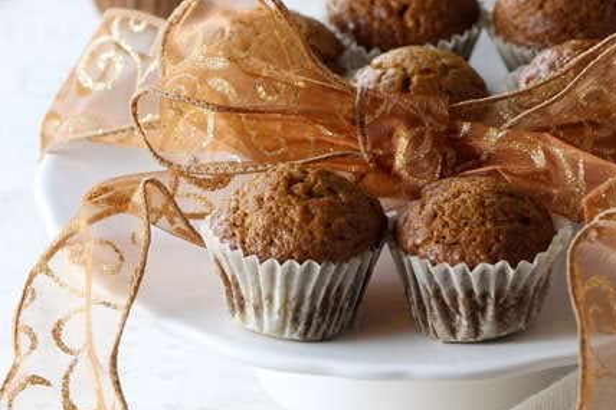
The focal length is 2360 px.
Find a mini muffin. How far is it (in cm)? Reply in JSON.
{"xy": [295, 251], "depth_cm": 64.1}
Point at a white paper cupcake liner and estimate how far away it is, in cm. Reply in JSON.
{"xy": [477, 292], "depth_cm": 63.9}
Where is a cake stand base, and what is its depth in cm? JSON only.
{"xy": [400, 402], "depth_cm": 67.6}
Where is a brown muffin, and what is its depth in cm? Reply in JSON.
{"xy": [300, 216], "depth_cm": 64.4}
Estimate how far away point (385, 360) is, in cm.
63.6
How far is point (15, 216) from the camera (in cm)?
82.4
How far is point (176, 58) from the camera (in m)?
0.70
